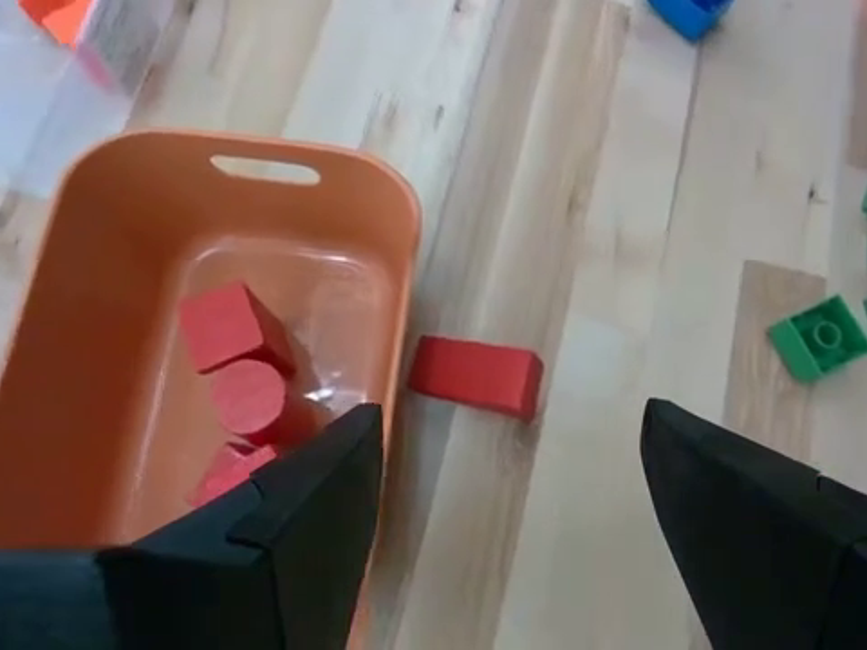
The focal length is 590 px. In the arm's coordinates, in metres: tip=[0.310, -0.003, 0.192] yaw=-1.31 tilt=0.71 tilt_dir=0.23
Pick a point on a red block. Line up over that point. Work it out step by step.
Red block: pixel (481, 376)
Where the gripper would land: (469, 506)
Offset right in the picture ≈ 0.004 m
Offset up in the picture ≈ 0.058 m
Picture right, in the arm's axes = (cos(yaw), sin(yaw)) = (cos(-1.31), sin(-1.31)) = (0.258, -0.966)
Picture up, in the arm's axes = (-sin(yaw), cos(yaw)) = (0.966, 0.258)
Move = offset right × picture right + offset up × picture up = 0.004 × (0.258, -0.966) + 0.058 × (0.966, 0.258) = (0.057, 0.011) m
Goal = tip + move = (0.310, -0.003) + (0.057, 0.011) = (0.367, 0.008) m
Length of the move = √(0.057² + 0.011²) = 0.058 m
Already lined up (within 0.02 m)? 0.058 ≥ 0.02, so no
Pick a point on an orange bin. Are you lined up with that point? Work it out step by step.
Orange bin: pixel (100, 441)
Where the gripper would land: (469, 506)
Offset right in the picture ≈ -0.167 m
Offset up in the picture ≈ 0.024 m
Picture right, in the arm's axes = (cos(yaw), sin(yaw)) = (cos(-1.31), sin(-1.31)) = (0.258, -0.966)
Picture up, in the arm's axes = (-sin(yaw), cos(yaw)) = (0.966, 0.258)
Move = offset right × picture right + offset up × picture up = -0.167 × (0.258, -0.966) + 0.024 × (0.966, 0.258) = (-0.020, 0.168) m
Goal = tip + move = (0.310, -0.003) + (-0.020, 0.168) = (0.290, 0.165) m
Length of the move = √((-0.020)² + 0.168²) = 0.169 m
Lined up (within 0.02 m)? 0.169 ≥ 0.02, so no
